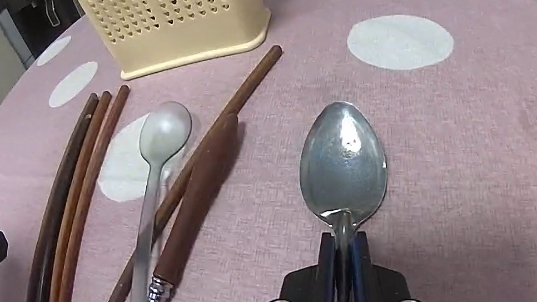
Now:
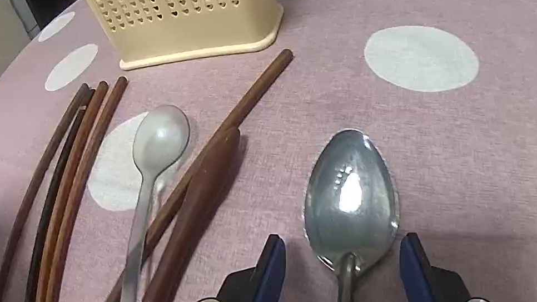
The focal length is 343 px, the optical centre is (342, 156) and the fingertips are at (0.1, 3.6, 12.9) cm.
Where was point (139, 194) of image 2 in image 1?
[148, 181]
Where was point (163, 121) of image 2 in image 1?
[167, 117]
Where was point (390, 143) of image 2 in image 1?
[376, 115]
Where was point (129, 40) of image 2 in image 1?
[129, 51]
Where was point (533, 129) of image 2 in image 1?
[510, 93]
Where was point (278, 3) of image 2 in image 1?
[265, 7]
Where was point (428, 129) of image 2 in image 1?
[410, 101]
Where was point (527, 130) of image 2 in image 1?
[504, 94]
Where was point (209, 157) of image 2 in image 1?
[211, 142]
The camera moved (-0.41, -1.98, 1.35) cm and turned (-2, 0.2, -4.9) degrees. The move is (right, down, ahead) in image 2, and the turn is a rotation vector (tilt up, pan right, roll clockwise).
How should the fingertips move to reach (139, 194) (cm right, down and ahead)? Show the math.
Match in image 1: (148, 181)
Lens distortion: too large to triangulate
Depth by eye ≈ 15.1 cm
Right of the camera ≈ -10.3 cm
Down from the camera ≈ 1.9 cm
From the fingertips = (right, down, depth) - fingertips = (-10.3, 1.9, 15.1) - (0.1, 3.6, 12.9) = (-10.4, -1.7, 2.2) cm
Is that point where the fingertips would close? no
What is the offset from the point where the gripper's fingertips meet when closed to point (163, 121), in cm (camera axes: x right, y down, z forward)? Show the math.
Match in image 1: (167, 117)
Lens distortion: too large to triangulate
Depth by eye ≈ 16.8 cm
Right of the camera ≈ -9.7 cm
Down from the camera ≈ -1.9 cm
From the fingertips = (right, down, depth) - fingertips = (-9.7, -1.9, 16.8) - (0.1, 3.6, 12.9) = (-9.8, -5.5, 3.9) cm
Is that point where the fingertips would close? no
